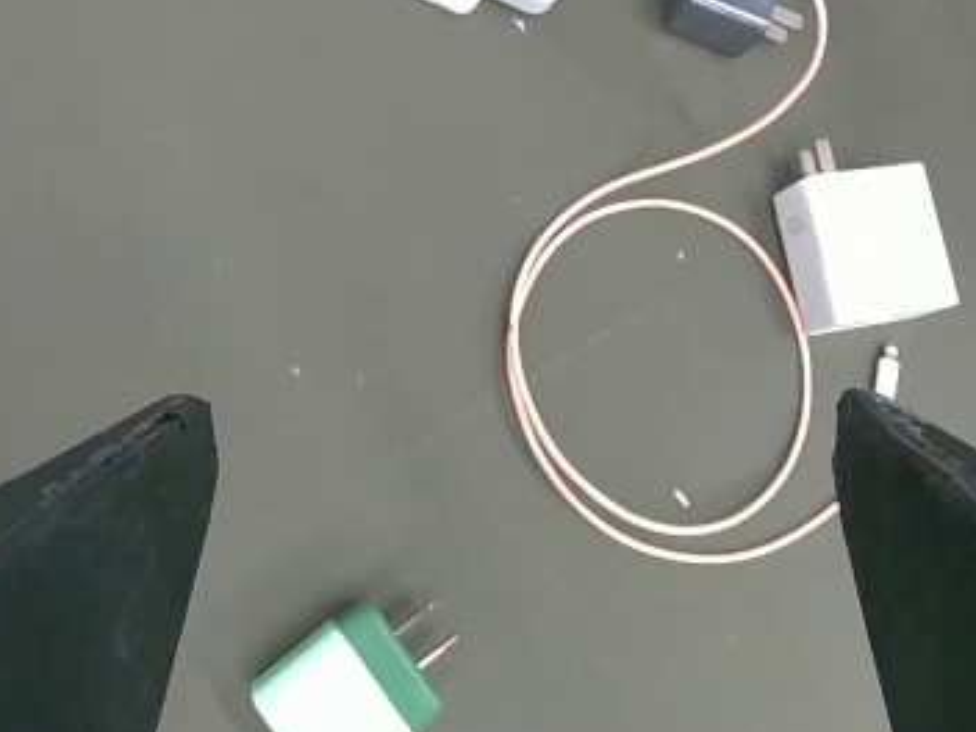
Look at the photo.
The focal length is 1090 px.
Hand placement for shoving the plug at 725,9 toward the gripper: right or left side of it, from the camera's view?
Right
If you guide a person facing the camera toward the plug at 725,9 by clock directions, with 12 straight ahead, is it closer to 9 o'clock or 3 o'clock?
9 o'clock
